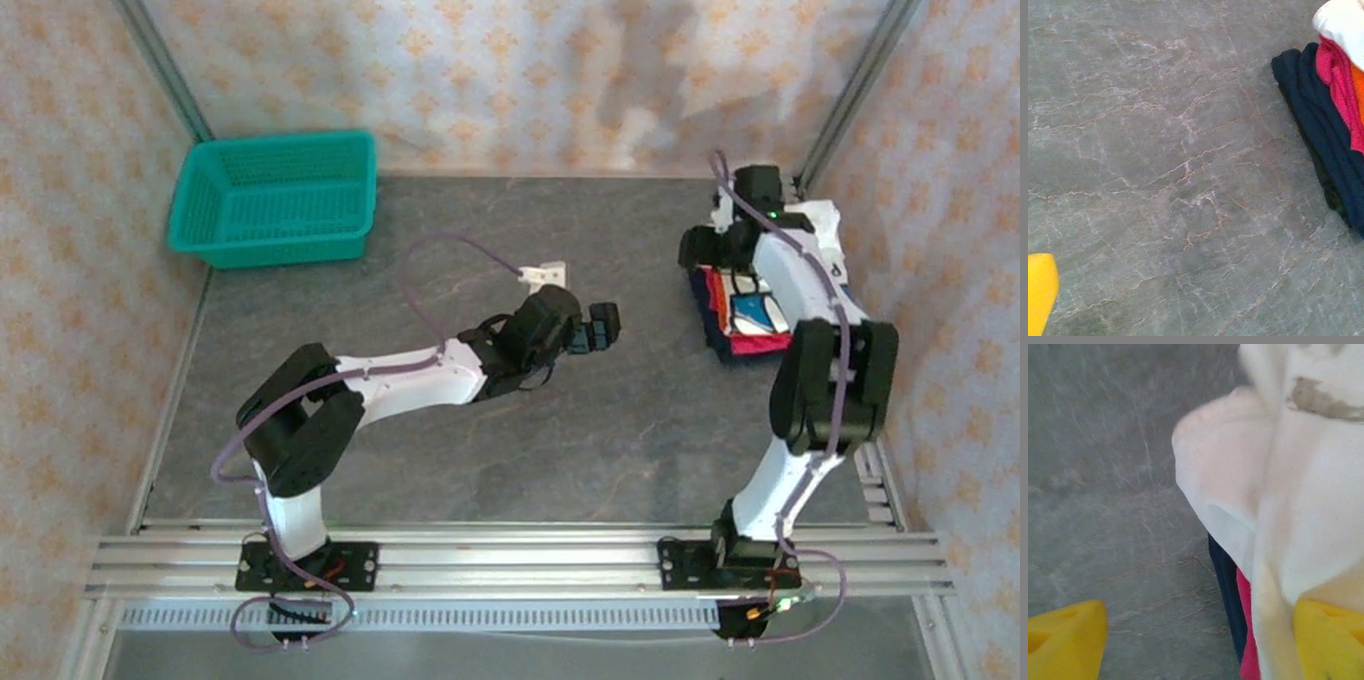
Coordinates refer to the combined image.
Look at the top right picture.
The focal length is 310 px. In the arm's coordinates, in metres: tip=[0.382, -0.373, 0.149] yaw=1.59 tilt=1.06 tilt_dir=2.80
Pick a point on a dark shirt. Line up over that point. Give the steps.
Dark shirt: pixel (1330, 145)
Going straight down, the gripper lands at: (1101, 289)
Offset right in the image ~ 0.198 m
Offset up in the image ~ 0.138 m
Image right, in the arm's axes = (cos(yaw), sin(yaw)) = (cos(1.59), sin(1.59)) = (-0.019, 1.000)
Image up, in the arm's axes = (-sin(yaw), cos(yaw)) = (-1.000, -0.019)
Move = offset right * image right + offset up * image up = 0.198 * (-0.019, 1.000) + 0.138 * (-1.000, -0.019) = (-0.142, 0.195) m
Target = tip + move = (0.382, -0.373) + (-0.142, 0.195) = (0.240, -0.178) m
Distance to move = sqrt((-0.142)**2 + 0.195**2) = 0.241 m
Lined up before the move (within 0.02 m)? 0.241 >= 0.02, so no
